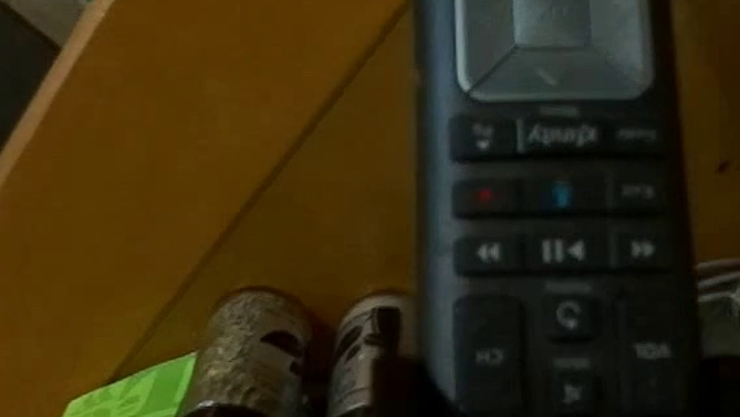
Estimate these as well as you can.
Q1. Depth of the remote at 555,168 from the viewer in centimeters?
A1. 16.2 centimetres

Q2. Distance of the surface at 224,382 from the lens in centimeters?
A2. 34.9 centimetres

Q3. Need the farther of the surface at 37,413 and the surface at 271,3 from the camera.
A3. the surface at 37,413

